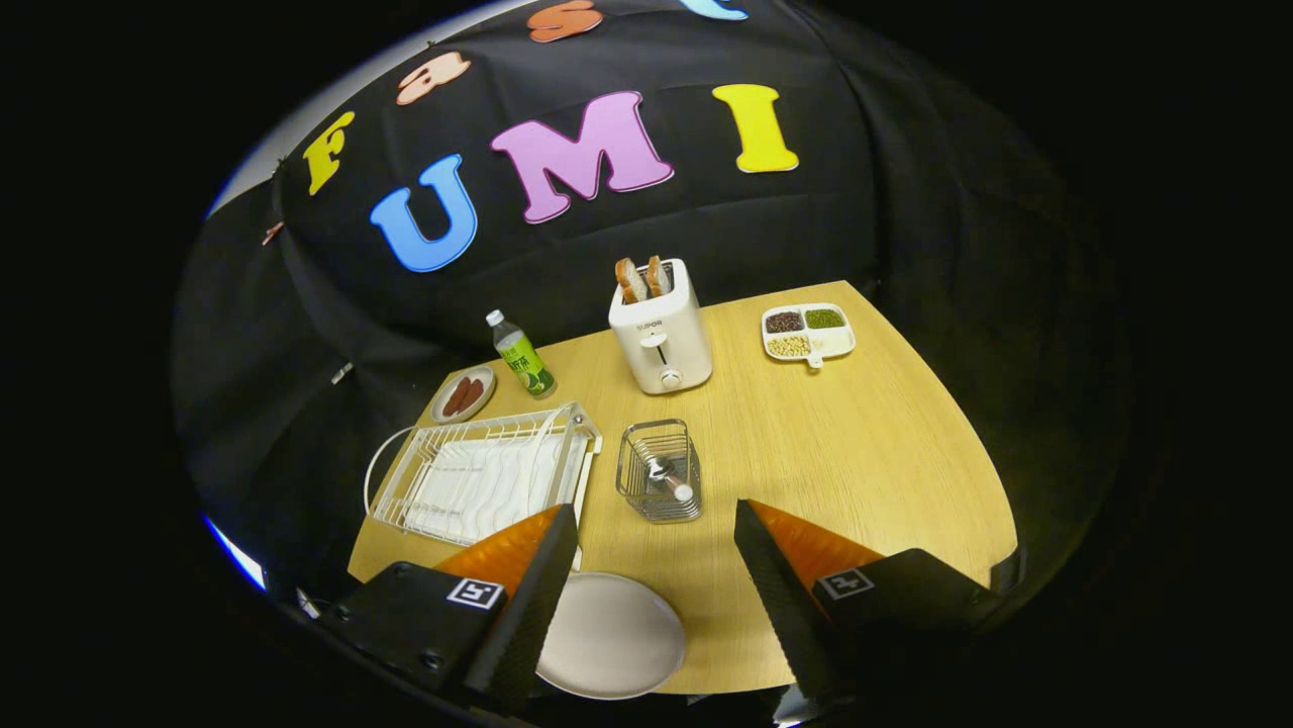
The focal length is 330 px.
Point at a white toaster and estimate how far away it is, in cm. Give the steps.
Pixel: (658, 327)
Endpoints: (621, 342), (699, 316)
Apparent size = sqrt((699 - 621)^2 + (342 - 316)^2) = 82 px
Actual size ≈ 11.6 cm
Distance = focal length * actual size / apparent size = 330 * 11.6 / 82 = 46.7 cm
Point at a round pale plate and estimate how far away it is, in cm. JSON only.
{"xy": [482, 372], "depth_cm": 78.3}
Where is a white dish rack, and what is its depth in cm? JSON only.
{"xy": [487, 471], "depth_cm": 49.2}
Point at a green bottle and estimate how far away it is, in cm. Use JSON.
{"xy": [513, 345], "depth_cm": 54.9}
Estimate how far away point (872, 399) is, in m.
0.369
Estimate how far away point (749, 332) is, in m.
0.579
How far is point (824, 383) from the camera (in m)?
0.423
